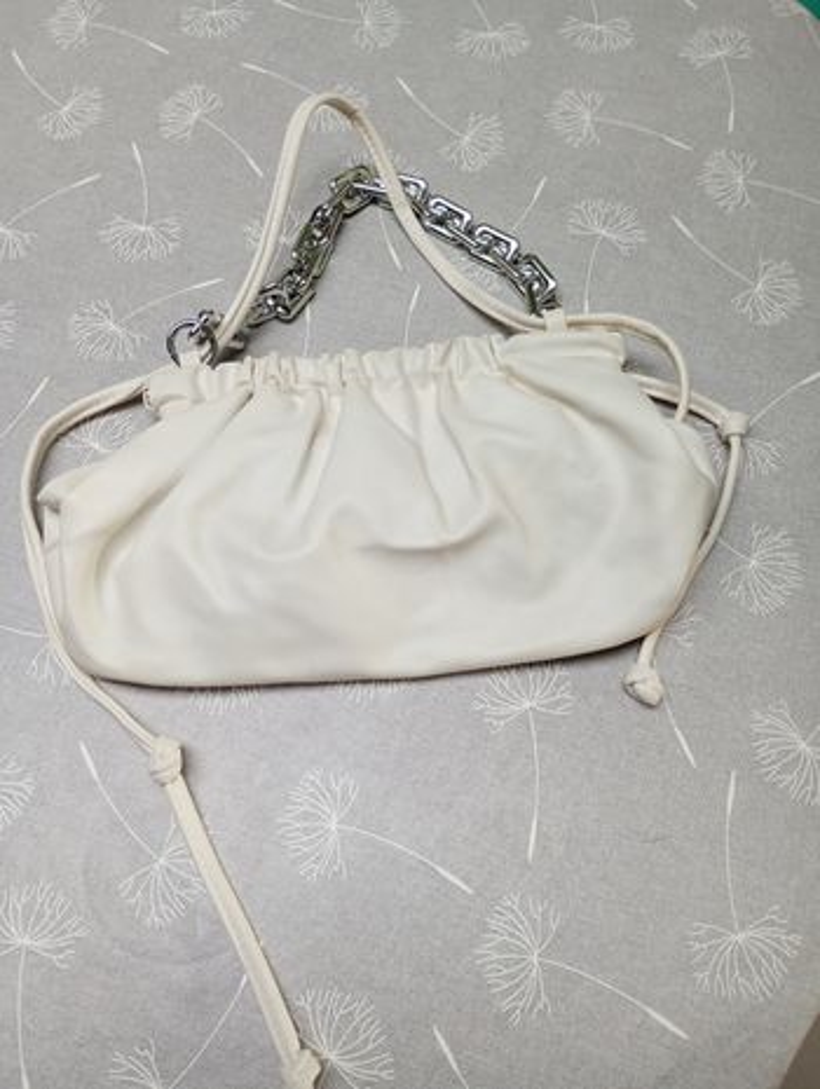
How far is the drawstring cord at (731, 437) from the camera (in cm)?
40.6
